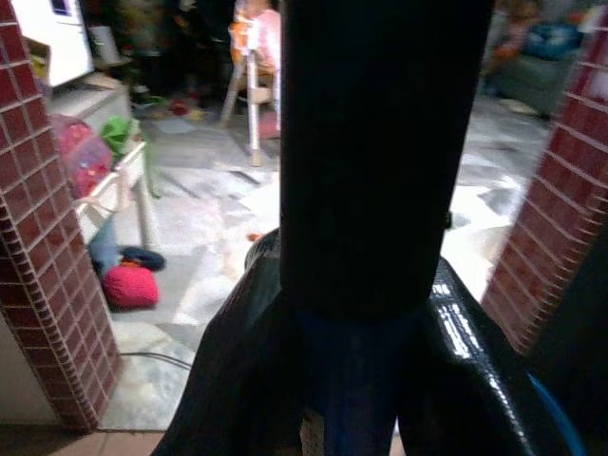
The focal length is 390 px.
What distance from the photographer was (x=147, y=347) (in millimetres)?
1002

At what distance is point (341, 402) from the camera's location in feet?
0.219

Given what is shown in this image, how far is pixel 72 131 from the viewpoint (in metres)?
0.896

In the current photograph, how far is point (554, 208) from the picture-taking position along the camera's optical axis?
0.661m

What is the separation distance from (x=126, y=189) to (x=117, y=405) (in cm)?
53.9

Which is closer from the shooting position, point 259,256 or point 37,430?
point 259,256

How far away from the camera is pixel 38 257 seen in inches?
24.25

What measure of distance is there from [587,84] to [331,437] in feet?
2.382

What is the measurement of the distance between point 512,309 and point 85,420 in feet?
2.955

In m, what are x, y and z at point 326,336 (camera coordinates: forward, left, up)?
(0.061, -0.004, -0.018)

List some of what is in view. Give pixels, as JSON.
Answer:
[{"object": "black-and-blue pole", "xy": [361, 189]}]

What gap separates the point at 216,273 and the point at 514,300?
0.856 metres

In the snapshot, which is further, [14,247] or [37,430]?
[37,430]

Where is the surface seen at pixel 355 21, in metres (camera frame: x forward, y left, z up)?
(0.055, -0.008, 0.028)

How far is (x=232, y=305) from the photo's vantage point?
2.56 inches

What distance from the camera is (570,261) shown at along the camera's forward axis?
2.042 ft

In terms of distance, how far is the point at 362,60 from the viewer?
0.184 feet

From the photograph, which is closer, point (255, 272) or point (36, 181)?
point (255, 272)
